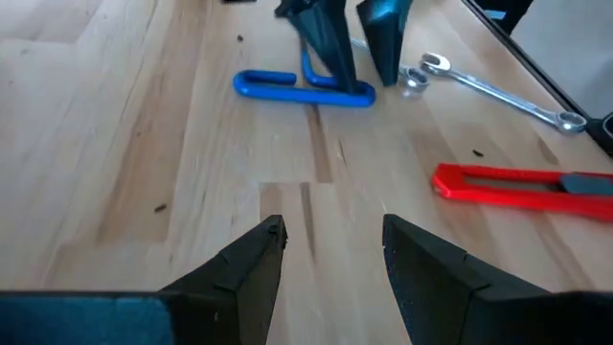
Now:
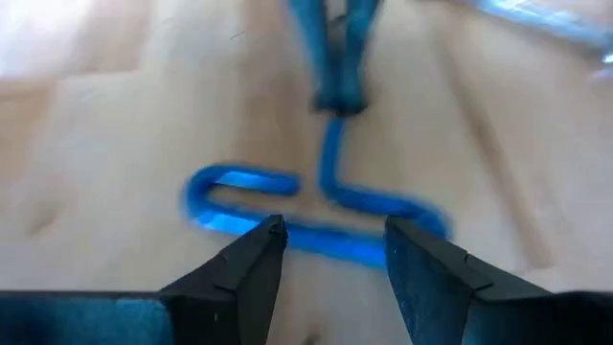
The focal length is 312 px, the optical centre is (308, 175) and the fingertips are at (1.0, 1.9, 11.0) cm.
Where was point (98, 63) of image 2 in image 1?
[39, 34]
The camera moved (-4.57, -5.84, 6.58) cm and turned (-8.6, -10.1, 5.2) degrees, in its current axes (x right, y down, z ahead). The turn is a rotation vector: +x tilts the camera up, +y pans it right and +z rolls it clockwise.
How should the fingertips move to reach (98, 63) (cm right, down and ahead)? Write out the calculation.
Same point in image 1: (39, 34)
Lens distortion: small
With the camera's turn undone = (39, 34) rotated by (8.6, 10.1, -5.2) degrees = (96, 18)
Shift in y = 18 − 63 = -45 px
Pixels from centre = 18 − 175 = -157 px
Depth = (focal length × move down − pixels from centre × move ahead) / shift = (312 × (-5.84) − (-157) × 6.58) / (-45) = (-1822.08 − (-1033.06)) / (-45) = -789.02 / (-45) = 17.5 cm
Right of the camera ≈ -12.0 cm
Down from the camera ≈ -6.4 cm
From the fingertips = (right, down, depth) − fingertips = (-12.0, -6.4, 17.5) − (1.0, 1.9, 11.0) = (-13.0, -8.3, 6.5) cm
Between the fingers? no
